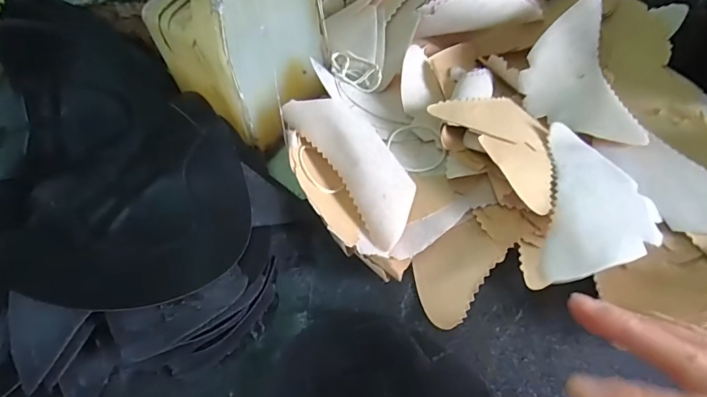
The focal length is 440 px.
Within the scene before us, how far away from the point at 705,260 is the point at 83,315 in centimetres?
41.9

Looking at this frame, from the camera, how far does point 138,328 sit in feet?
0.91

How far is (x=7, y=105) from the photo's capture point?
0.41 m

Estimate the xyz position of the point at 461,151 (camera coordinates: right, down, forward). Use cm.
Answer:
(8.7, -3.8, 35.1)

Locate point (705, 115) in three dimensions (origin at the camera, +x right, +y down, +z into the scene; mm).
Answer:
(280, -66, 348)

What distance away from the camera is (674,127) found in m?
0.36

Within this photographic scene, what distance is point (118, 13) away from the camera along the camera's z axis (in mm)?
430

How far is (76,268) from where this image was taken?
0.975 feet

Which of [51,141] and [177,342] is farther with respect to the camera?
[51,141]

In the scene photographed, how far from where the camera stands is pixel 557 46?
388 millimetres

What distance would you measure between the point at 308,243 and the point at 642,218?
241 millimetres

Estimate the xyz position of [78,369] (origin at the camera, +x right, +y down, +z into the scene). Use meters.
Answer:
(-0.186, 0.115, 0.296)

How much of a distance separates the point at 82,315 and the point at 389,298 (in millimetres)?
209

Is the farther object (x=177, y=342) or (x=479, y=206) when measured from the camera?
(x=479, y=206)

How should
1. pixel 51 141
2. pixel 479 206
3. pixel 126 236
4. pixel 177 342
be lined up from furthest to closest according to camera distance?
1. pixel 51 141
2. pixel 479 206
3. pixel 126 236
4. pixel 177 342

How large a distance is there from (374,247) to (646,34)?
0.31 metres

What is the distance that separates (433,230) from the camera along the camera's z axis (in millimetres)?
335

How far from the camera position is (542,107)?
386 millimetres

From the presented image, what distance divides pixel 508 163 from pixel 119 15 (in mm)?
394

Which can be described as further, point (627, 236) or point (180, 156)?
point (180, 156)

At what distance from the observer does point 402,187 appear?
0.34 m

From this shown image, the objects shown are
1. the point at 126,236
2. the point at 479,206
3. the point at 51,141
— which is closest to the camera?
the point at 126,236

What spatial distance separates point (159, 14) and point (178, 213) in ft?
0.54
